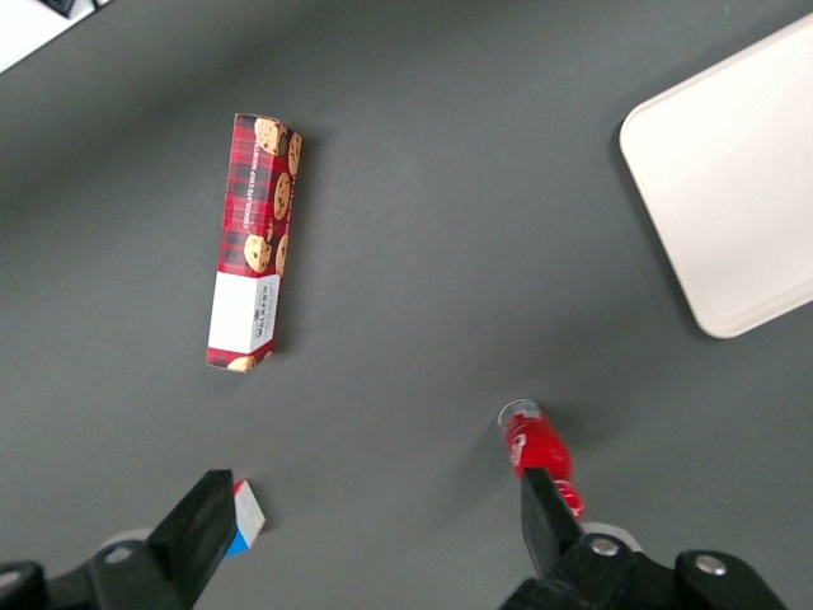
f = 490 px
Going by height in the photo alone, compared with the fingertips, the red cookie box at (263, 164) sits higher.
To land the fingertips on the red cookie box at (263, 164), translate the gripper 12 centimetres to the left, 14 centimetres up and 30 centimetres forward.
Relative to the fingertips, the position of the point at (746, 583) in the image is lower.
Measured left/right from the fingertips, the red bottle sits 13 centimetres to the right.
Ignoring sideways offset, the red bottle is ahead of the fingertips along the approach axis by 29 centimetres.
